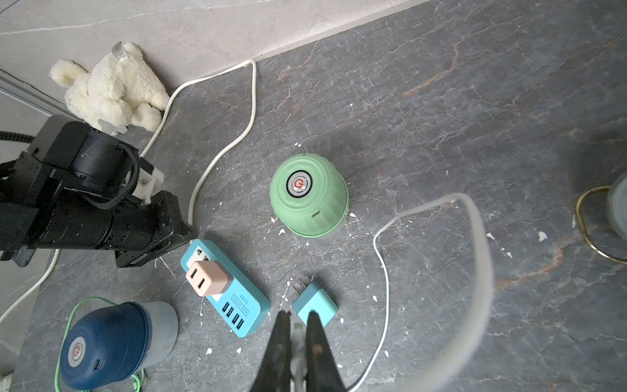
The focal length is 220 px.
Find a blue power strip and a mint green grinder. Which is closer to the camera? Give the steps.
Blue power strip: pixel (242, 305), depth ≈ 30.2 cm
Mint green grinder: pixel (308, 187), depth ≈ 23.1 cm
Compare the depths: 23.1 < 30.2
Closer to the camera: mint green grinder
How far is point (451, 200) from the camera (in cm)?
28.6
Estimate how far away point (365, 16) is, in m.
0.41
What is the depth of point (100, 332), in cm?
26.6
